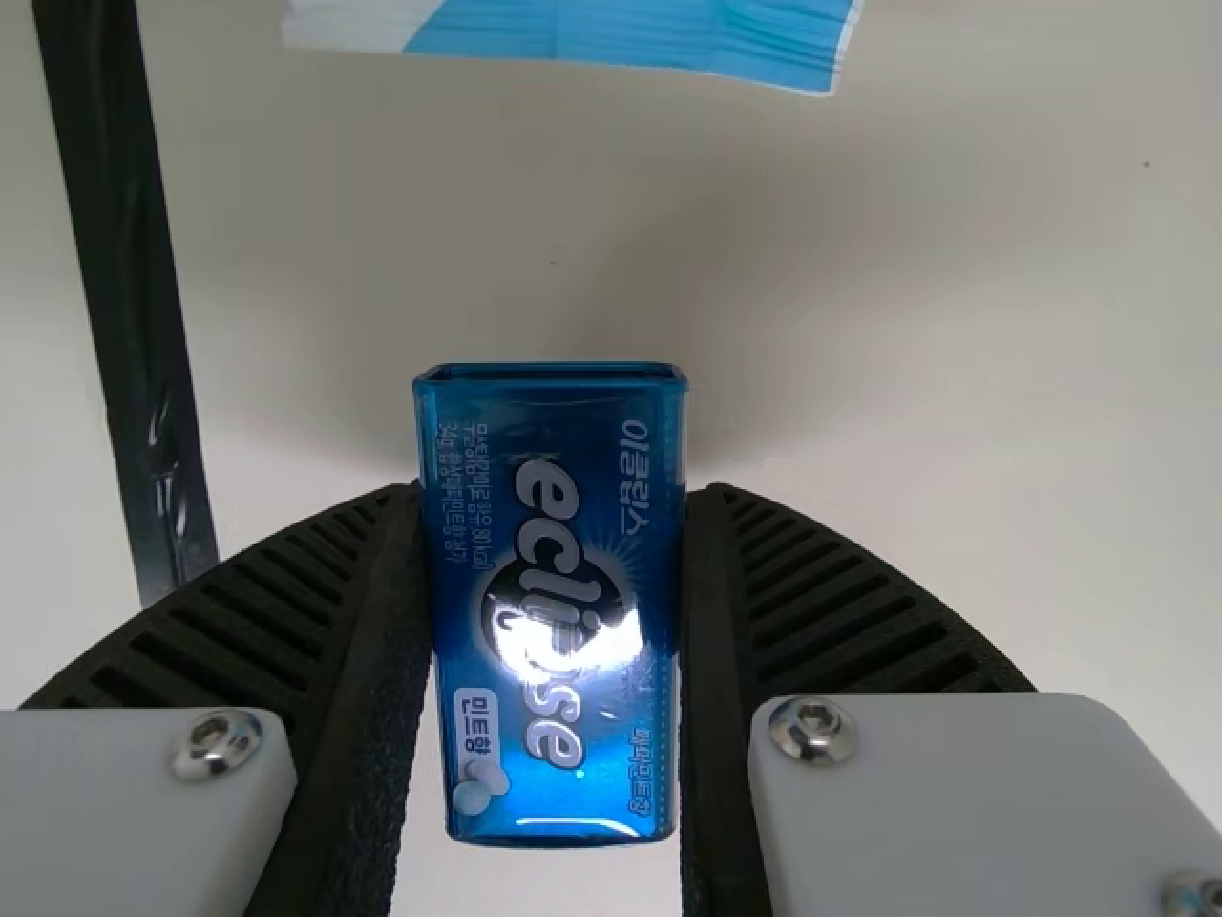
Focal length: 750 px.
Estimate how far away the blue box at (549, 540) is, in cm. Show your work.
True size ≈ 7.4 cm
Endpoints: (549, 363), (549, 847)
Apparent size = 847 − 363 = 484 px
Distance from the camera = focal length × true size / apparent size = 750 × 7.4 / 484 = 11.5 cm
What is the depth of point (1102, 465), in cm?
16.2
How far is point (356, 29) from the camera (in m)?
0.137
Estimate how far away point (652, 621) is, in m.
0.109
